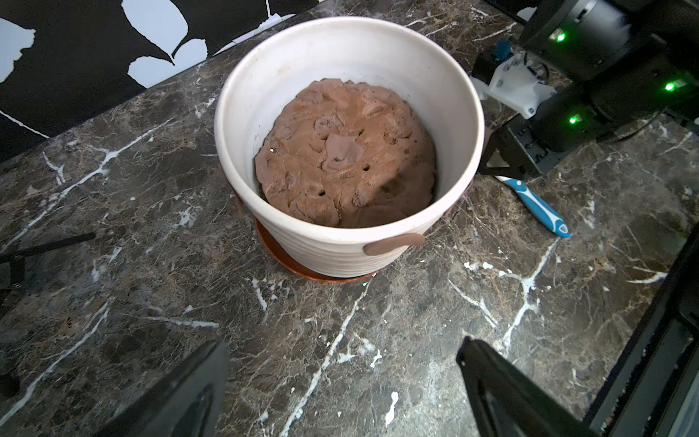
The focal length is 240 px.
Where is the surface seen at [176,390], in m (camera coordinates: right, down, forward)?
(-0.048, 0.048, 0.071)

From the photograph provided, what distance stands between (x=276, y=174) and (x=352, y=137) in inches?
2.92

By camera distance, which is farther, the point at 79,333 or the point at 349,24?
the point at 79,333

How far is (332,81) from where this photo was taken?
0.243 m

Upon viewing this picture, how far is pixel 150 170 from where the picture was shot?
35.9 cm

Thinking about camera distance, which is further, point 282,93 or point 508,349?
point 508,349

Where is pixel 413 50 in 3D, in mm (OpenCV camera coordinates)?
(60, -129, 210)

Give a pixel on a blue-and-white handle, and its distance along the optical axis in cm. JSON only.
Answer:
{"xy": [537, 205], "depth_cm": 33.2}

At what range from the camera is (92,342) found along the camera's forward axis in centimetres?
27.4

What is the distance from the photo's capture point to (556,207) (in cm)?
35.2

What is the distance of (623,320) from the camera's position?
296 mm

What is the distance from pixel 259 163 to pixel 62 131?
1.354 ft

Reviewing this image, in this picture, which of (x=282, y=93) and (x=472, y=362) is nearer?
(x=472, y=362)

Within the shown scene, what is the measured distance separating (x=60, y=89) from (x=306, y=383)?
0.530 m

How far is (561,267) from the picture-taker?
31.9 cm

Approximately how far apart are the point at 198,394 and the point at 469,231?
33.7 centimetres

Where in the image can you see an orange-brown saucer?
[287, 260]

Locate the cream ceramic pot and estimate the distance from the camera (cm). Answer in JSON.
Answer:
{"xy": [339, 250], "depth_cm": 15.4}

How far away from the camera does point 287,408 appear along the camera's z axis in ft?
0.838

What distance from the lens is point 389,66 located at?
23.1 cm
